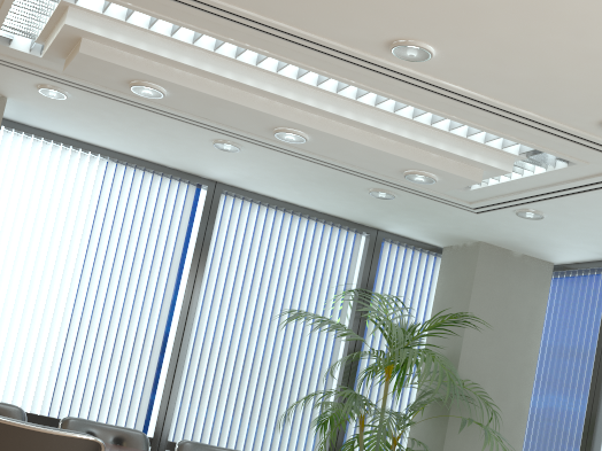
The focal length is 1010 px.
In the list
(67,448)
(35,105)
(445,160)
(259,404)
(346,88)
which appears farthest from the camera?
(259,404)

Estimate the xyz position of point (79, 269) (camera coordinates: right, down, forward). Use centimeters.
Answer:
(-184, 36, 831)

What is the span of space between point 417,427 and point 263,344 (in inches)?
62.6

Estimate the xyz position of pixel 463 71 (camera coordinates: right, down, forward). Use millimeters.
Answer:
(828, -785, 5340)

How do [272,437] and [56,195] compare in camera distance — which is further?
[272,437]

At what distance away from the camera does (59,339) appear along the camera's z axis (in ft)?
26.8

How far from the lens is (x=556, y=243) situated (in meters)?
8.61

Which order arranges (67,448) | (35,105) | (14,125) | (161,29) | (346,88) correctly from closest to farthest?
(67,448), (161,29), (346,88), (35,105), (14,125)

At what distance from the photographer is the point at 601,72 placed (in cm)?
504

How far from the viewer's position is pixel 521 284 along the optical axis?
9.18 m

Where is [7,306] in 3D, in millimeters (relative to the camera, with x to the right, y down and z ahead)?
(-2373, 658, 8022)

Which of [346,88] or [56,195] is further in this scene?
[56,195]

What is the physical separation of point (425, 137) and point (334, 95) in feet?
2.14

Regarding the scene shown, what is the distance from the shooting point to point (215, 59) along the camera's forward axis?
19.0 feet

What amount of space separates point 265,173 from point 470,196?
163 centimetres

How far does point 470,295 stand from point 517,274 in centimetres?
52

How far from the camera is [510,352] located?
29.7 ft

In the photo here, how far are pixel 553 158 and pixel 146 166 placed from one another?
347 cm

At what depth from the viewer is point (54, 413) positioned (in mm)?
8082

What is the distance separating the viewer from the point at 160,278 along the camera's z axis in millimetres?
8568

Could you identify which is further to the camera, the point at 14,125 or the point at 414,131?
the point at 14,125

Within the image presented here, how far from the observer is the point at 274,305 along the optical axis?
9.04 meters

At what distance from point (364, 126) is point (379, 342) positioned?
3673 millimetres
